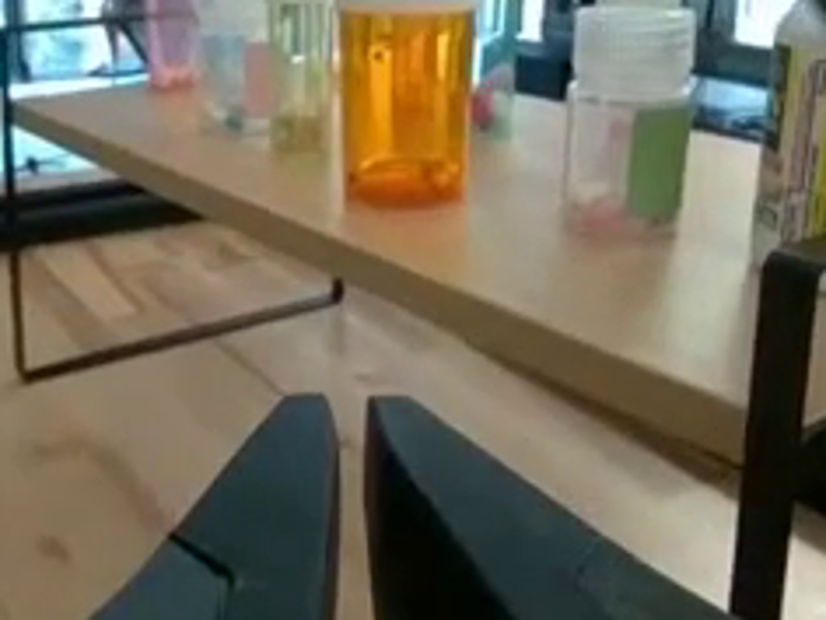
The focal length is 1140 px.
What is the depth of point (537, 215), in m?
0.351
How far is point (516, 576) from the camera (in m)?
0.071
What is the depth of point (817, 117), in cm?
31.6
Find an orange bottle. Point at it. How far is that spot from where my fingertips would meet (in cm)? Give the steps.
Where the fingertips would meet: at (372, 454), depth: about 10.9 cm
Orange bottle: at (404, 19), depth: about 35.2 cm
Ahead = object depth - fingertip depth = 35.2 - 10.9 = 24.3 cm
Right of the fingertips: about 3.3 cm
Down from the fingertips: about -9.3 cm
Straight-line distance = sqrt(ahead^2 + right^2 + down^2) = sqrt(24.3^2 + 3.3^2 + (-9.3)^2) = 26.2 cm
